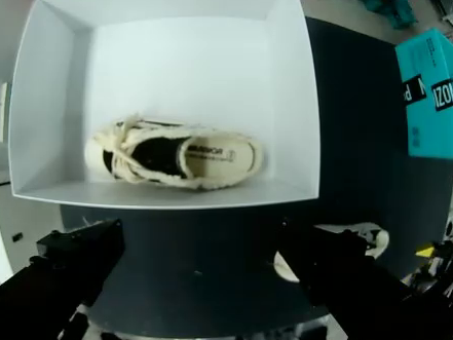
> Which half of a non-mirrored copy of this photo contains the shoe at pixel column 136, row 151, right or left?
left
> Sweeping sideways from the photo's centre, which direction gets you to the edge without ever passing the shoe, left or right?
right
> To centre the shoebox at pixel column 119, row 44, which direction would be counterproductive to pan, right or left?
right
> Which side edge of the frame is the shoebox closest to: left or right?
left
